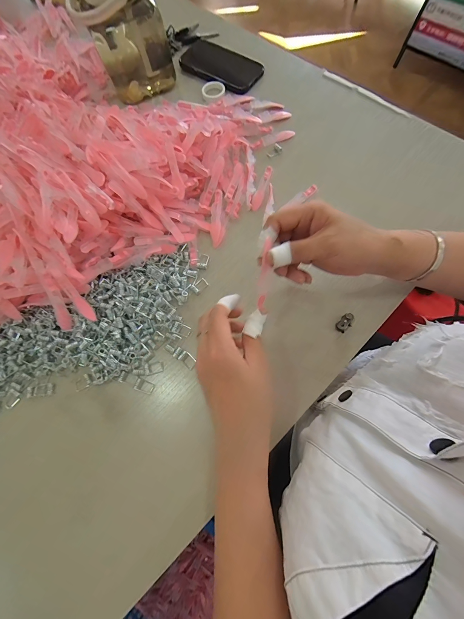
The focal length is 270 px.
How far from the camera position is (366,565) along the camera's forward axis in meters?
0.152

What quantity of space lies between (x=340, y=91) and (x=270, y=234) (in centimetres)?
40.0

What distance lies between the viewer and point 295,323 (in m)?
0.343

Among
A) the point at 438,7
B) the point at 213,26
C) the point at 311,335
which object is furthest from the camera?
the point at 438,7

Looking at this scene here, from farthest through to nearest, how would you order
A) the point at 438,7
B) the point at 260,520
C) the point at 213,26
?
the point at 438,7 → the point at 213,26 → the point at 260,520

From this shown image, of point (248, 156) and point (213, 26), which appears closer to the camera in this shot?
point (248, 156)

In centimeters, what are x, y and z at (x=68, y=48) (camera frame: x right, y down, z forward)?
(-30.3, -48.4, 50.4)

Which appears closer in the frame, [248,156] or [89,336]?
[89,336]

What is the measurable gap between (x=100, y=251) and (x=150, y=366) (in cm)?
16.4

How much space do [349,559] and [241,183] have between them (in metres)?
0.416

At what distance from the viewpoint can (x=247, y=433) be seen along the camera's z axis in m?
0.230

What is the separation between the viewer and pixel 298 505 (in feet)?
0.693

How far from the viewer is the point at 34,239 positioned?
0.321 m

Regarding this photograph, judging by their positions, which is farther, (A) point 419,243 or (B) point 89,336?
(B) point 89,336

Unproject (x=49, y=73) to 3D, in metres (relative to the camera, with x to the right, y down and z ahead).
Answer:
(-0.313, -0.404, 0.464)

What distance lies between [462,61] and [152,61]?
1583 mm

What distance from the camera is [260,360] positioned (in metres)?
0.243

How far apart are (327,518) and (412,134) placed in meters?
0.540

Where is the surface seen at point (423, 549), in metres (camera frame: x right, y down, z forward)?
(0.100, 0.125, 0.142)

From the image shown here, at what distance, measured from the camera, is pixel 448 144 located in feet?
1.352

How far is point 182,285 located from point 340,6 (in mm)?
2437

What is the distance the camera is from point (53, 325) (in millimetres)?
337

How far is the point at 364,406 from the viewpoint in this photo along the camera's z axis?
0.733ft
